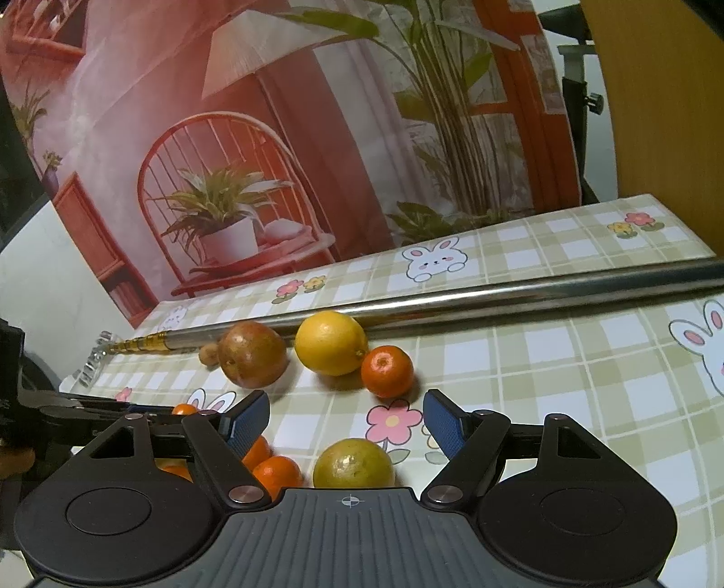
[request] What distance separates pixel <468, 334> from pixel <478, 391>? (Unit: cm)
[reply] That's roughly 5.9 cm.
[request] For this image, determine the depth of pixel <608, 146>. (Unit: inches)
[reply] Its depth is about 26.6 in.
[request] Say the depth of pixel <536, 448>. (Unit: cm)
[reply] The depth is 7.8 cm.
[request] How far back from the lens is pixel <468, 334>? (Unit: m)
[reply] 0.266 m or so.
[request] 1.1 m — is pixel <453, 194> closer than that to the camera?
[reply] yes
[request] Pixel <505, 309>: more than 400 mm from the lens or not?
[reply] no
